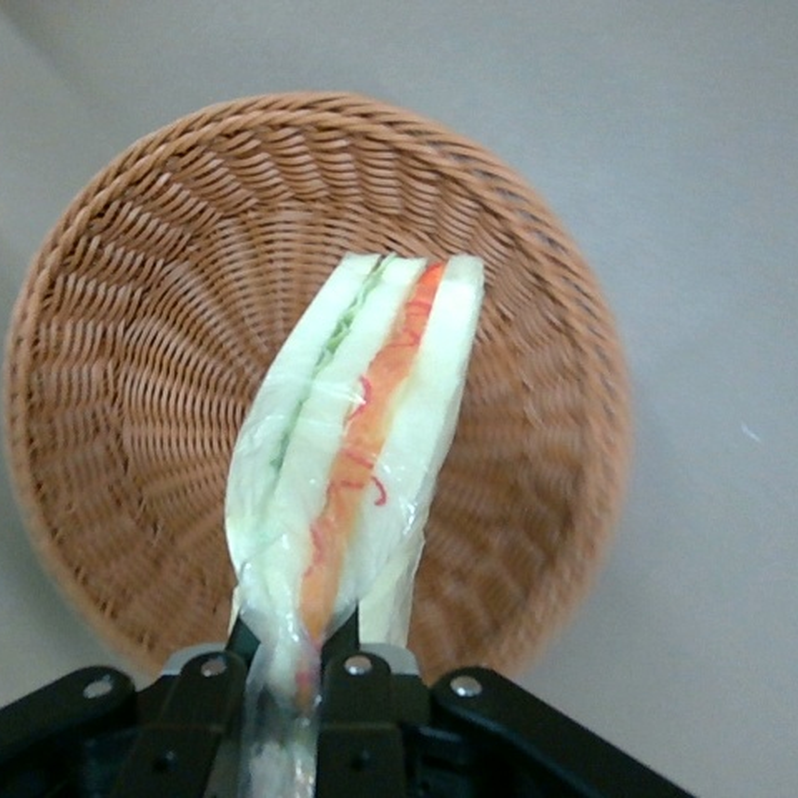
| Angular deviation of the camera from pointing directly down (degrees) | 10 |
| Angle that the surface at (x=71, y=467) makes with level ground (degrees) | 58 |
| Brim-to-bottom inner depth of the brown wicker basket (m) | 0.043 |
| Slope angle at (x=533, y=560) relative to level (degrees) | 63 |
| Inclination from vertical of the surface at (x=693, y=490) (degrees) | 90 |
